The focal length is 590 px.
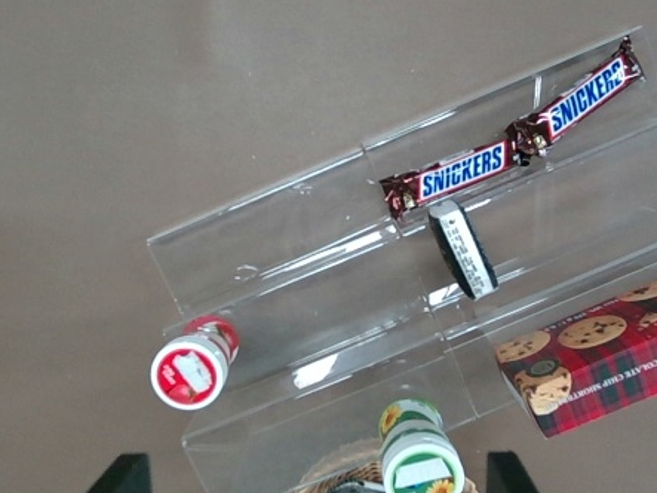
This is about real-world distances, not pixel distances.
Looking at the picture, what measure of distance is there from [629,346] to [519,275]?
8.70 inches

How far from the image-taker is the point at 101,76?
22.34 inches

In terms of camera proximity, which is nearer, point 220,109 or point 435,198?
point 435,198

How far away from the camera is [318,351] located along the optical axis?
1.937ft

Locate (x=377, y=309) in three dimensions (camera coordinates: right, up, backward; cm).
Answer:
(4.9, -6.3, -58.6)

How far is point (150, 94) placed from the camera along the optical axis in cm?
56.8

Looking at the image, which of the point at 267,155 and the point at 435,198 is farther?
the point at 267,155

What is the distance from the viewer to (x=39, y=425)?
0.62 m

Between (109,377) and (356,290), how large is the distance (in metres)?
0.27

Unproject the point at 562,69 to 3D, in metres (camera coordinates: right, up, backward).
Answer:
(0.221, 0.167, -0.548)

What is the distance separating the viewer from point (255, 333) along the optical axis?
59.2 cm

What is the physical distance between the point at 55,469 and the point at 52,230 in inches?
9.74

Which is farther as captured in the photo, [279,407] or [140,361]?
[140,361]

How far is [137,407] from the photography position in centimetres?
61.0

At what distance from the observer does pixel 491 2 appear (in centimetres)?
54.6

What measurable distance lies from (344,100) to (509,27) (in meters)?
0.17

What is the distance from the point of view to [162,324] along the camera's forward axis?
596 millimetres

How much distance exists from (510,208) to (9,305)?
502 mm

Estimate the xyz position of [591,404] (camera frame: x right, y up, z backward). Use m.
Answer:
(0.164, -0.099, -0.358)

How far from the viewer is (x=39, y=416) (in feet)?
2.02

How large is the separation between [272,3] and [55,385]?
1.413 feet
